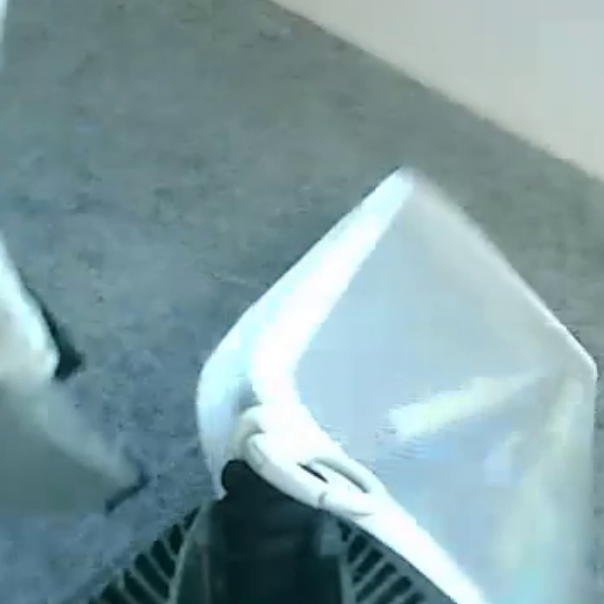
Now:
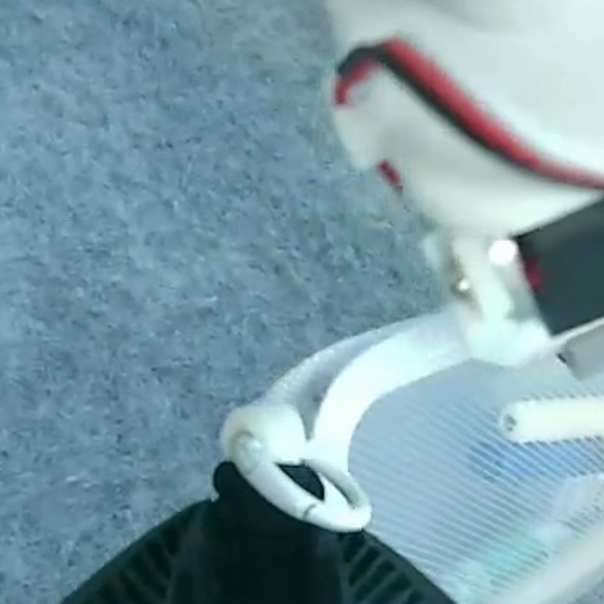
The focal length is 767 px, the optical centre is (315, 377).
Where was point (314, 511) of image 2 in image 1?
moved
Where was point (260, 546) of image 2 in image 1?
moved
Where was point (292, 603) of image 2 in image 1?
on the gripper
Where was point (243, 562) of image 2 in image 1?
moved
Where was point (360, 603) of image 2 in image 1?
on the gripper
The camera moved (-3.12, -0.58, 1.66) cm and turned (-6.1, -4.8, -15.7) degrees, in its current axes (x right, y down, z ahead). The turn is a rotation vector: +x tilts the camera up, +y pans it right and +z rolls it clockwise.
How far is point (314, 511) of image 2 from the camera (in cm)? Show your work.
In image 1: it moved, so can't triangulate
Depth by eye ≈ 11.4 cm
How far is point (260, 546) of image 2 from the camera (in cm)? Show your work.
In image 1: it moved, so can't triangulate
Depth by eye ≈ 11.6 cm
